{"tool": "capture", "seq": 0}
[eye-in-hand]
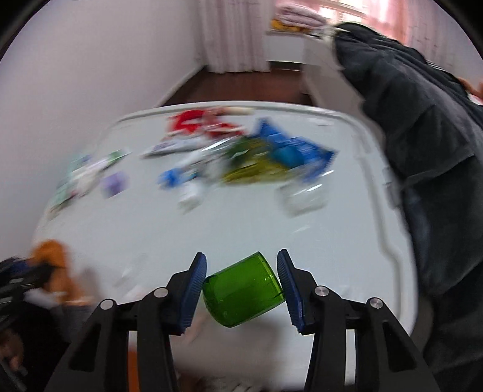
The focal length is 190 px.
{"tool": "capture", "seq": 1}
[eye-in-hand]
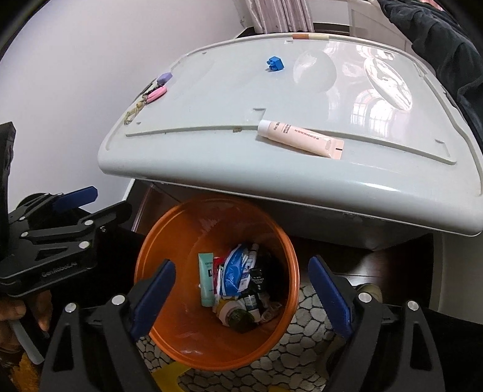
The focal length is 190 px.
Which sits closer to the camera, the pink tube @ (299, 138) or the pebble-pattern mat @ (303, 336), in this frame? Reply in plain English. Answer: The nearer one is the pink tube.
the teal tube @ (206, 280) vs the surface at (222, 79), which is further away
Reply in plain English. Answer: The teal tube @ (206, 280) is further.
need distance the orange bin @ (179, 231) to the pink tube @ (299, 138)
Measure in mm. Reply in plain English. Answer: Close to 245 millimetres.
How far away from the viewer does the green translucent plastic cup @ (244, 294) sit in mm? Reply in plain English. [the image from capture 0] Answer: It's roughly 100 millimetres from the lens.
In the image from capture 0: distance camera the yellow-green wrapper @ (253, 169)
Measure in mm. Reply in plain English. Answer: 248 millimetres.
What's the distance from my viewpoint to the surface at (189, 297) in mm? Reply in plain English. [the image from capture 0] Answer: Depth: 77 millimetres.
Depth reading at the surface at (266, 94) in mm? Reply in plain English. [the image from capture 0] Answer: I'd say 1237 millimetres.
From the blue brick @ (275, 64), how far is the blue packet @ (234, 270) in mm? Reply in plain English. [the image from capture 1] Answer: Around 369 millimetres.
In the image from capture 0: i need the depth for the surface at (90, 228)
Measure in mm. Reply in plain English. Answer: Maybe 220 millimetres.
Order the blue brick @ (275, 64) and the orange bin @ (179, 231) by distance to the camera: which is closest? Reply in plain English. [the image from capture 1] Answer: The closer one is the blue brick.
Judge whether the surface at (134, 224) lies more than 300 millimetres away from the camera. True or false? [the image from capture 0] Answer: false
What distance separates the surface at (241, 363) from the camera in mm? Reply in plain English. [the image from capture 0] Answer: Somewhere near 118 millimetres.
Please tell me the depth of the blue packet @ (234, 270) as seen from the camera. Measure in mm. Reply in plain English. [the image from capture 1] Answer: I'd say 353 millimetres.
